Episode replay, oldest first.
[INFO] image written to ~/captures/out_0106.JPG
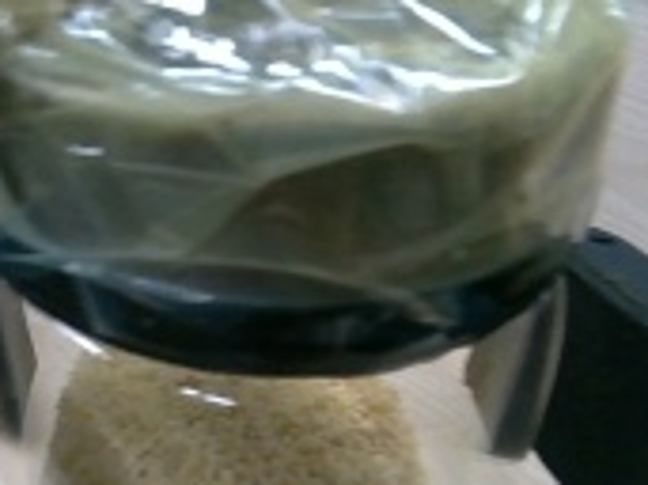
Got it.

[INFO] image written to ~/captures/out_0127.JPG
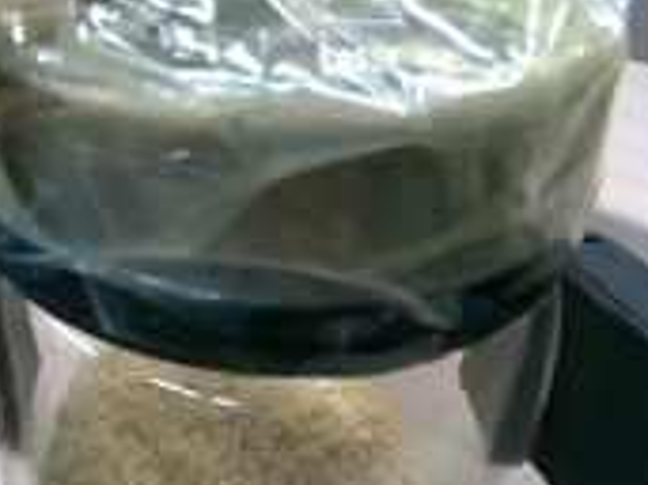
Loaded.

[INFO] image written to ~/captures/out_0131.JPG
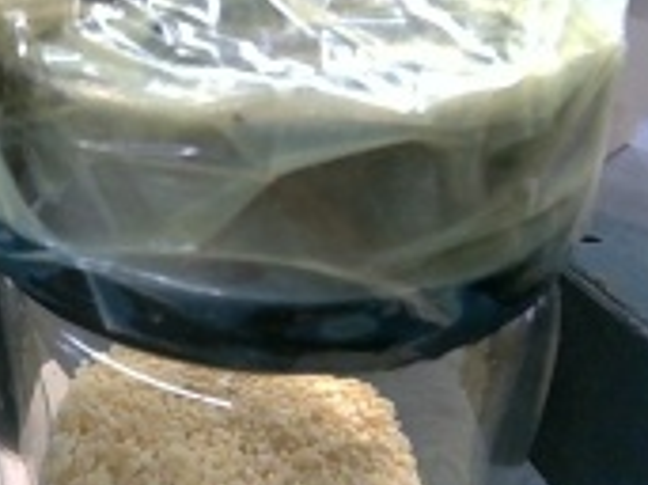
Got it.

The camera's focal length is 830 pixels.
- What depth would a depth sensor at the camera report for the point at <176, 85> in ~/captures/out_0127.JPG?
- In camera coordinates, the point at <176, 85> in ~/captures/out_0127.JPG has a depth of 39 millimetres.
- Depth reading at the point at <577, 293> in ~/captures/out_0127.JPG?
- Along the camera's viewing axis, the point at <577, 293> in ~/captures/out_0127.JPG is 85 millimetres out.
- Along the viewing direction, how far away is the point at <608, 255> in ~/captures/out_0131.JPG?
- The estimated depth of the point at <608, 255> in ~/captures/out_0131.JPG from the camera is 89 millimetres.
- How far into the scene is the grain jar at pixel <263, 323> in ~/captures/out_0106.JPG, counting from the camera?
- The camera is separated from the grain jar at pixel <263, 323> in ~/captures/out_0106.JPG by 47 millimetres.
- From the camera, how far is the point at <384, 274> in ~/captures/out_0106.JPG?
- The camera depth at the point at <384, 274> in ~/captures/out_0106.JPG is 48 millimetres.
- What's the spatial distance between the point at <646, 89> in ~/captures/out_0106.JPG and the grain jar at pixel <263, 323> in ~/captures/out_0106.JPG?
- Between the point at <646, 89> in ~/captures/out_0106.JPG and the grain jar at pixel <263, 323> in ~/captures/out_0106.JPG, the distance is 279 millimetres.
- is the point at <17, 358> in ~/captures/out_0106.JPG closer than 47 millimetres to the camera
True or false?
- False
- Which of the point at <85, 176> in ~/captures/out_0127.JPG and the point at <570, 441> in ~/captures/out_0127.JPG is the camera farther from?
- Of the point at <85, 176> in ~/captures/out_0127.JPG and the point at <570, 441> in ~/captures/out_0127.JPG, the one with the larger depth is the point at <570, 441> in ~/captures/out_0127.JPG.
